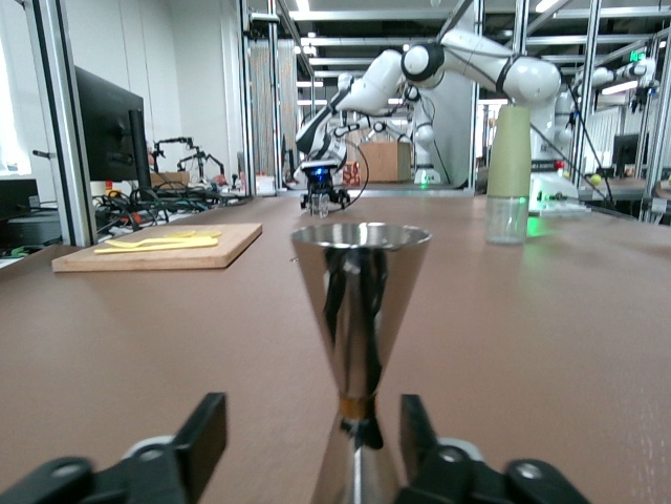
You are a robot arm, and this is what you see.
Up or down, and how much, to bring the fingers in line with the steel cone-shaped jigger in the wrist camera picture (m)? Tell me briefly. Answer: About 0.062 metres up.
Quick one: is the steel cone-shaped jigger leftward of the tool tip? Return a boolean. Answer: False
